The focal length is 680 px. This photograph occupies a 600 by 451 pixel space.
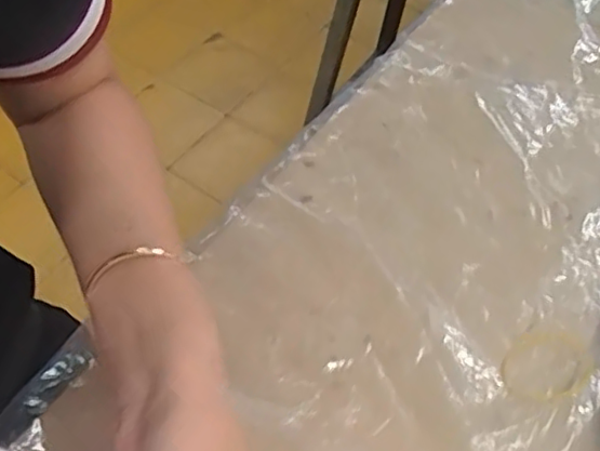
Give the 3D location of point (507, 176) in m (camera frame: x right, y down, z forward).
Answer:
(0.137, -0.032, 0.446)

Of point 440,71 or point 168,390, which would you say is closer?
point 168,390

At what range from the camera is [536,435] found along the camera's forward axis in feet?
1.116

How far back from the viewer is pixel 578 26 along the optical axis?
53.2 cm

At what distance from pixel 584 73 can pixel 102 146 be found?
364 mm

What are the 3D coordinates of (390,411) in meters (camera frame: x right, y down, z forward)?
(0.047, 0.096, 0.350)

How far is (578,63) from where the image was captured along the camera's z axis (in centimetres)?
51.0

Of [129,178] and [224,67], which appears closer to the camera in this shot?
[129,178]

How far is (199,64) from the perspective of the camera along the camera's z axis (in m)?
1.591

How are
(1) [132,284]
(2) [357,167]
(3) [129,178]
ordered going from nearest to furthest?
1. (1) [132,284]
2. (3) [129,178]
3. (2) [357,167]

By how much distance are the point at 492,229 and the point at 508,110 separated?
3.89 inches

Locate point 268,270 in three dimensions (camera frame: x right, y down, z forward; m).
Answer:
(-0.018, 0.027, 0.400)

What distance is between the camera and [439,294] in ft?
1.287

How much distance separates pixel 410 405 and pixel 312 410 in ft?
0.167

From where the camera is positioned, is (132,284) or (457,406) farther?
(457,406)

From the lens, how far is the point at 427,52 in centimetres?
51.1

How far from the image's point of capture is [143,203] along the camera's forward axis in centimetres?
33.0

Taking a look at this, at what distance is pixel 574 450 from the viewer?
33.5 centimetres

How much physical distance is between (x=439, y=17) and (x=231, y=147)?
2.813 ft

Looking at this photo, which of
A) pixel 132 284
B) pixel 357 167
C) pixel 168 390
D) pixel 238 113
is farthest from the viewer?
pixel 238 113

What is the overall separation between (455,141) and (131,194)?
234 mm

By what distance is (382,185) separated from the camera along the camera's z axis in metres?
0.442

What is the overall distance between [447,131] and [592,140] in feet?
0.334
